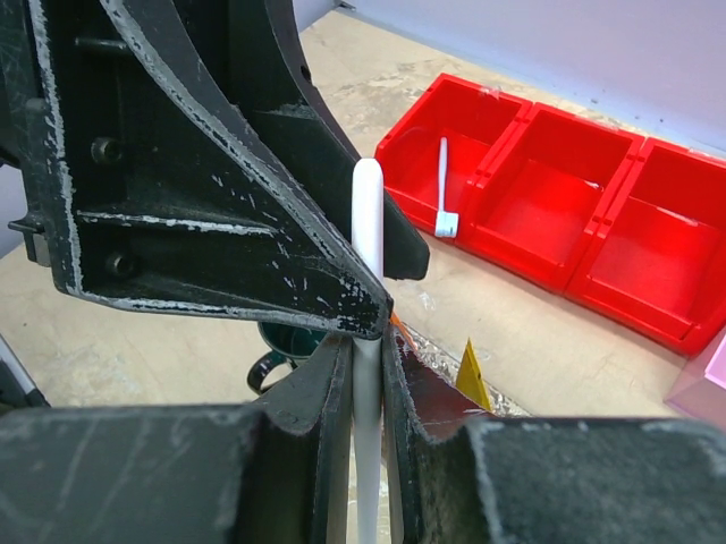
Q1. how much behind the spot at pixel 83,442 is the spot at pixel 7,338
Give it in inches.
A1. Something like 19.4 inches.

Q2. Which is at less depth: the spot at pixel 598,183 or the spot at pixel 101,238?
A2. Closer: the spot at pixel 101,238

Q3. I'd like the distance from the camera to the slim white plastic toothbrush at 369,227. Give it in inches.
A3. Depth: 4.8 inches.

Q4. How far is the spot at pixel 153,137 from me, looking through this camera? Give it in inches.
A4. Close to 4.3 inches.

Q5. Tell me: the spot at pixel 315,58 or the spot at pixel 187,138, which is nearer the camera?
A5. The spot at pixel 187,138 is closer.

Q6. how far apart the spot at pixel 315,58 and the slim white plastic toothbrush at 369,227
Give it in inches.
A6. Around 27.5 inches, point to point.

